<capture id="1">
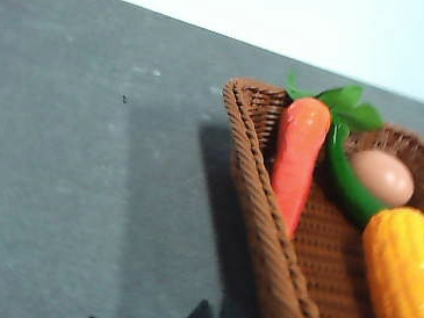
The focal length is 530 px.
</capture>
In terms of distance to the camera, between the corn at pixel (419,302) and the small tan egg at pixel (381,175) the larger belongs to the small tan egg.
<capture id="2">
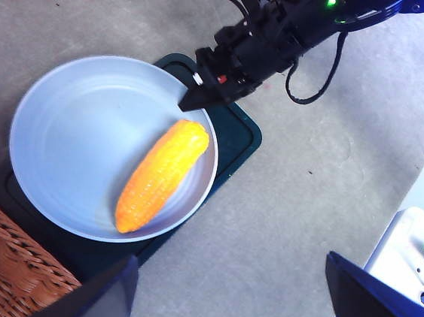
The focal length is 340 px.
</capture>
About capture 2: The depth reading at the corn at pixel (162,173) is 34.0 cm.
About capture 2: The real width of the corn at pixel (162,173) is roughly 4.6 cm.
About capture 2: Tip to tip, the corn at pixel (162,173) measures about 14.1 cm.
